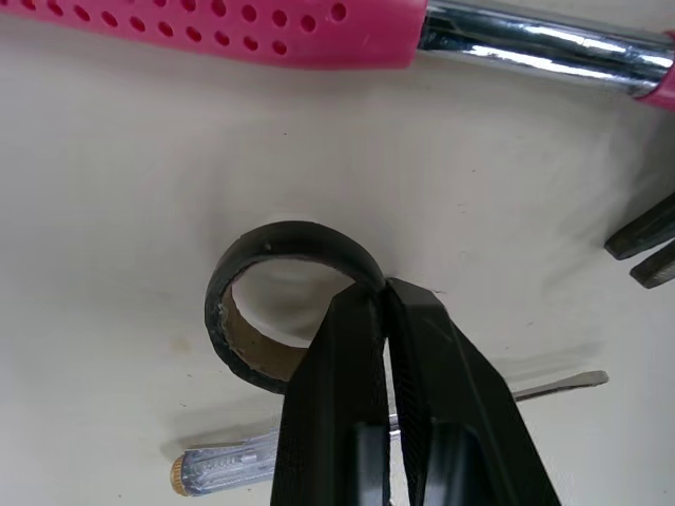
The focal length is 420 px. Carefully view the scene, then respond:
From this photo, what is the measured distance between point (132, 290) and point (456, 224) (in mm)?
81

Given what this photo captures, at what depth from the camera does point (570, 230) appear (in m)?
0.093

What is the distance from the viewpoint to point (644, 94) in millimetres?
73

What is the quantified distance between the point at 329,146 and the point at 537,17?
0.041m

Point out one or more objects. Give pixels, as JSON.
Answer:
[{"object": "black ring-shaped tape roll", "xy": [284, 237]}]

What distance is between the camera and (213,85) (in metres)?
0.077

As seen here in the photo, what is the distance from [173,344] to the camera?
11.2cm

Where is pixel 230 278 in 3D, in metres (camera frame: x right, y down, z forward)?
(-0.024, 0.006, 0.088)

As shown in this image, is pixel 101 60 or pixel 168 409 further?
pixel 168 409

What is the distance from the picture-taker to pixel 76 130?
0.083m

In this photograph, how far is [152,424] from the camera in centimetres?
13.2

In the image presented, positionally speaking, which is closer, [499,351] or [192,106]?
[192,106]

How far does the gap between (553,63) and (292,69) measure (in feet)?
0.147

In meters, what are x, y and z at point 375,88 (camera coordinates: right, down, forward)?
(0.006, -0.030, 0.076)

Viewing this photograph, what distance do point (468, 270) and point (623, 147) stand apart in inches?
1.57

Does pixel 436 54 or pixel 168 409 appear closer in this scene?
pixel 436 54

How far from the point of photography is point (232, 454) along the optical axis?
0.443 ft

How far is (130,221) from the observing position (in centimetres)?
9.4
